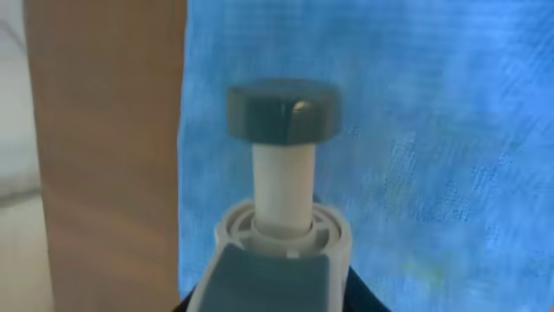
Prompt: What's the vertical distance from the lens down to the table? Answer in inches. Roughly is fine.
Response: 8 in.

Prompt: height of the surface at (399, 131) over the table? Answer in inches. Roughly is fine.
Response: 0 in.

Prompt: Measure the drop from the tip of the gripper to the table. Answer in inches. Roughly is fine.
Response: 5 in.

